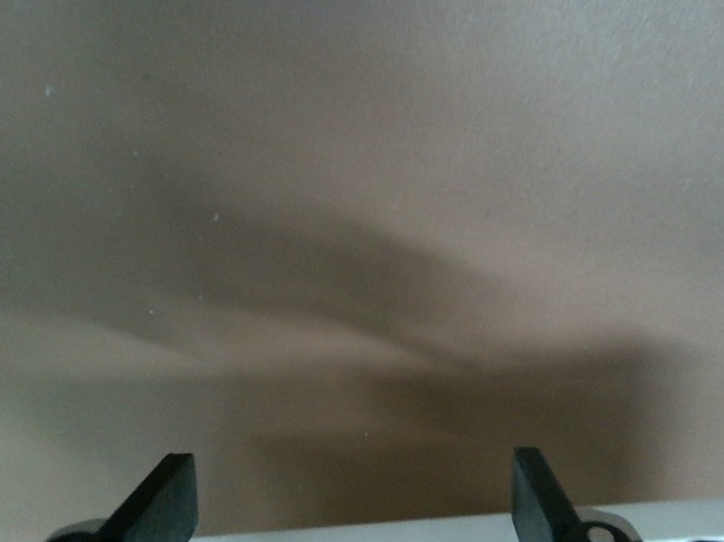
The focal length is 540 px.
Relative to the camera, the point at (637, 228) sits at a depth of 17.9 cm.
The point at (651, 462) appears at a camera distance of 23.5 cm.
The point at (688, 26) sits 14.6 cm from the camera.
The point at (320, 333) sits 21.2 cm from the camera.
